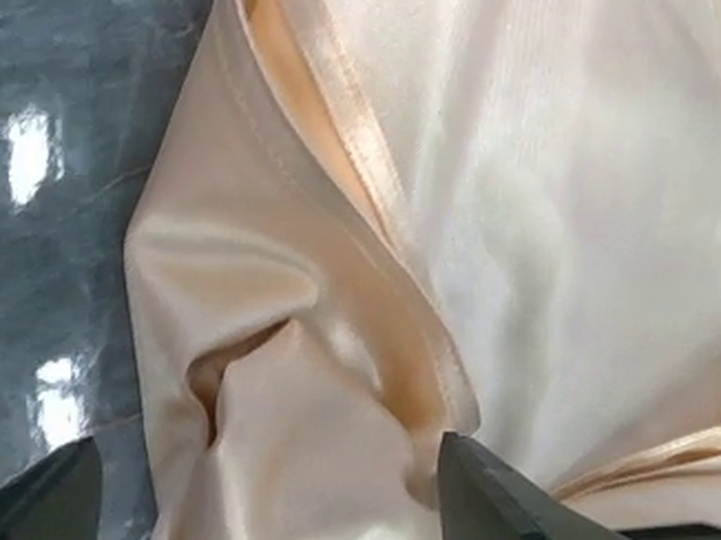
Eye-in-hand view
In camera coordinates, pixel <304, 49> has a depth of 18.2 cm.
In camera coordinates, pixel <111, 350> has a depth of 17.3 cm.
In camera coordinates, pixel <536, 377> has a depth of 25.9 cm.
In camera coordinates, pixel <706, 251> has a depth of 29.5 cm.
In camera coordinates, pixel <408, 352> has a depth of 20.8 cm.
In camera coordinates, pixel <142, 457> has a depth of 18.2 cm.
